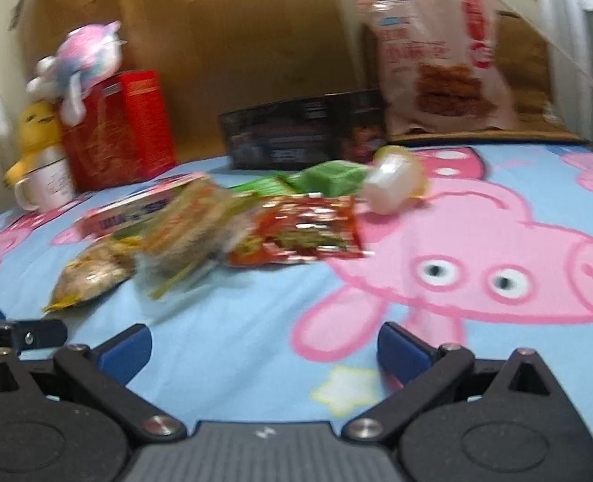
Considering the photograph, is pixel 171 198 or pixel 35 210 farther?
pixel 35 210

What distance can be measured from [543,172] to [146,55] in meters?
0.665

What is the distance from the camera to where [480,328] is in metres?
0.140

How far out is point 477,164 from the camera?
0.320 m

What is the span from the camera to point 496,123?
0.426 meters

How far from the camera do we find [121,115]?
0.482 metres

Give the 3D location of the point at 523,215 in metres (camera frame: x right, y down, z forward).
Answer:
(0.171, -0.019, 0.215)

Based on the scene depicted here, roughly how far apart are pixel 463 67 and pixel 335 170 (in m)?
0.296

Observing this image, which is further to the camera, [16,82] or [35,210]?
[16,82]

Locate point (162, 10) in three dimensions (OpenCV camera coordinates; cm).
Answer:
(-23.9, -43.2, 49.6)

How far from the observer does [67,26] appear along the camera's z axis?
509 mm

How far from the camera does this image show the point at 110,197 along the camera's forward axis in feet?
1.578

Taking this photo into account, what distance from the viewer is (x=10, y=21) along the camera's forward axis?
0.489m

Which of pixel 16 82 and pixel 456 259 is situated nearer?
pixel 456 259

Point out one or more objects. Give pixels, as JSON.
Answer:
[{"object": "tablecloth", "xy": [480, 351]}]

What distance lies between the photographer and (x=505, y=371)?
2.75 inches

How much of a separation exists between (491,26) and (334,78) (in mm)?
283

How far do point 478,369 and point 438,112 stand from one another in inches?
17.76
